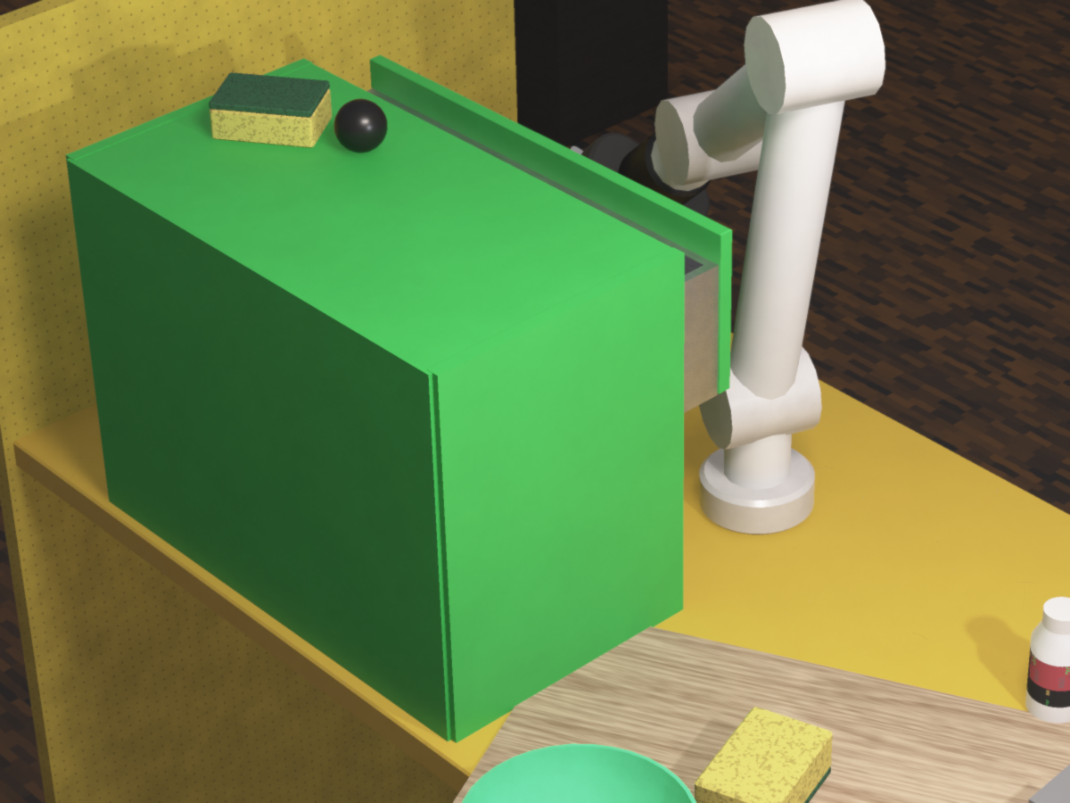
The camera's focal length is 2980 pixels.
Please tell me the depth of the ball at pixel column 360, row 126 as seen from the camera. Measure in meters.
2.35 m
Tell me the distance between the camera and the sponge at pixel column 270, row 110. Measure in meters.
2.37 m
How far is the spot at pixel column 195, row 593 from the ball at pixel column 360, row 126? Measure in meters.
0.43 m
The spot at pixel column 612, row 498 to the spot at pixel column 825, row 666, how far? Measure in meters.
0.22 m
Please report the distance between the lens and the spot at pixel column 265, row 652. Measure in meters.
2.98 m
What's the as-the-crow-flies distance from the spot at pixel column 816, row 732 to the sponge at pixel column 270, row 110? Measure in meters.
0.65 m
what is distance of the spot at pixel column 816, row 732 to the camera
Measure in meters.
2.21 m
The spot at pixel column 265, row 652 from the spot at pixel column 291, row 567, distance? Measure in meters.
0.63 m
